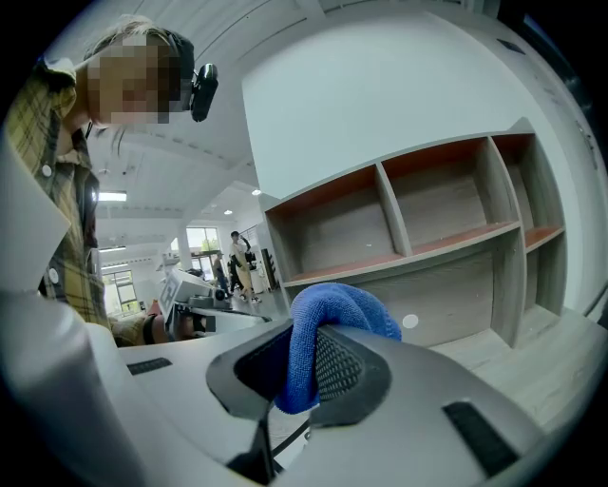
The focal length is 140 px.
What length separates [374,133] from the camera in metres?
0.349

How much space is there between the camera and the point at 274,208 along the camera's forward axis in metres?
0.380

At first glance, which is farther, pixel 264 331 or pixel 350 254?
pixel 350 254

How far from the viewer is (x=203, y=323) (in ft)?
0.484

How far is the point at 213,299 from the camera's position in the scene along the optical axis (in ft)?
0.652

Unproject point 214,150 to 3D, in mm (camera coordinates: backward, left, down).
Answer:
(-1573, 1247, -1333)

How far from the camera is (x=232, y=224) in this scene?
12.459 ft

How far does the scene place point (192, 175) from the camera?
1.847 metres

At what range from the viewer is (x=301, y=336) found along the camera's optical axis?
8.9 centimetres

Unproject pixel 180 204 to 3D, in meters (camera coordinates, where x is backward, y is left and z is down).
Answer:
(-2.462, 2.690, -0.931)

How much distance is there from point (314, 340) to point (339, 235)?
1.213ft

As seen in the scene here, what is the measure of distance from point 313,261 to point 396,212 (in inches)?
11.60

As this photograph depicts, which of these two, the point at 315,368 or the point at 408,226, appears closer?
the point at 315,368

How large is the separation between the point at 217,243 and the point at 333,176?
443.5cm

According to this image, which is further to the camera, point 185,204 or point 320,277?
point 185,204

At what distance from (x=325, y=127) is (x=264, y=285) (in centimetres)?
391.8

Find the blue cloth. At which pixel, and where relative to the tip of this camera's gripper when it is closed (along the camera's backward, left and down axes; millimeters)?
[332, 309], offset (11, -27, -9)

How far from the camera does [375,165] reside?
260mm
